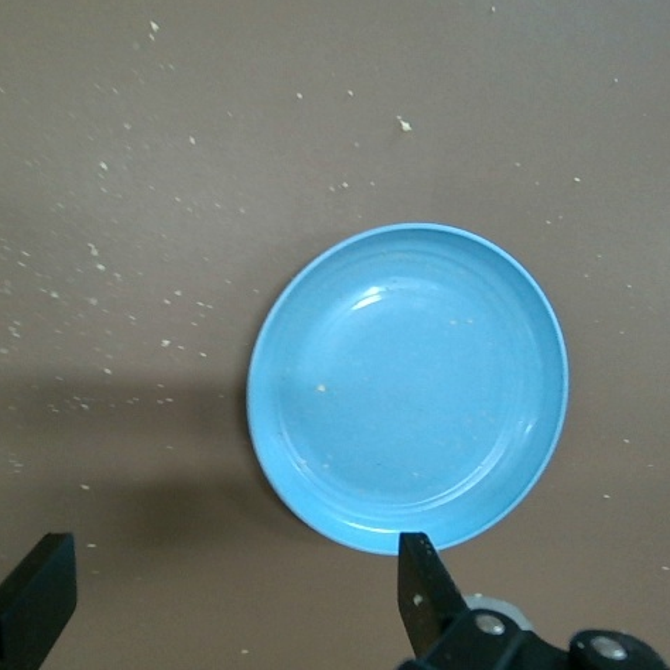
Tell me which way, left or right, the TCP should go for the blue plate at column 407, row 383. right
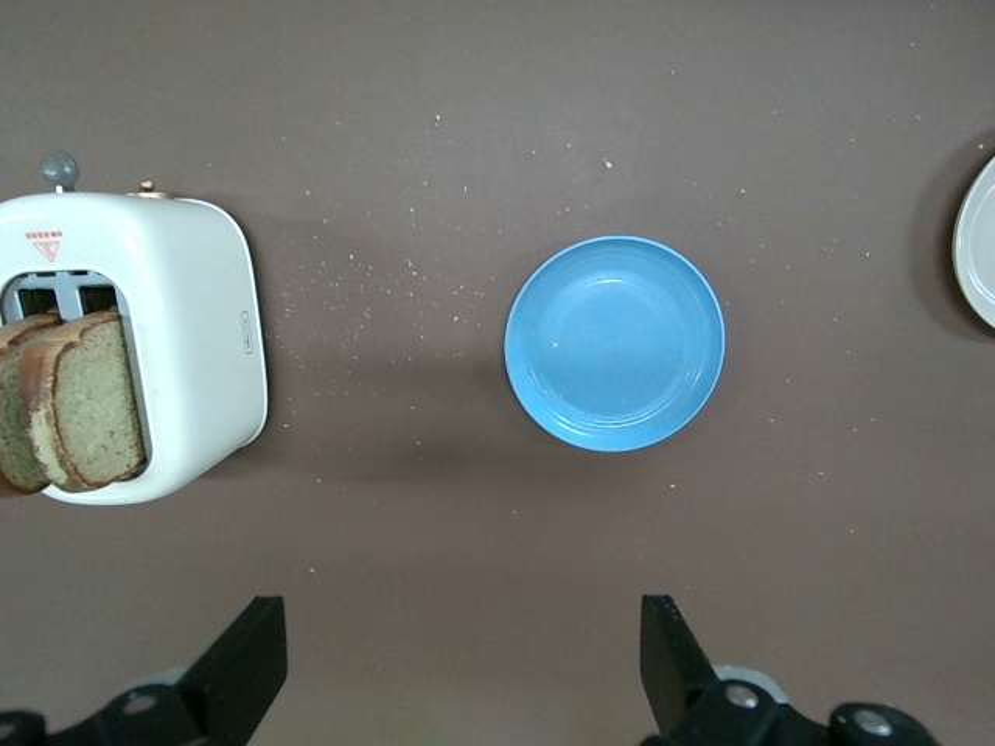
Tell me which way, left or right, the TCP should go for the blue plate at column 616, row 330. right
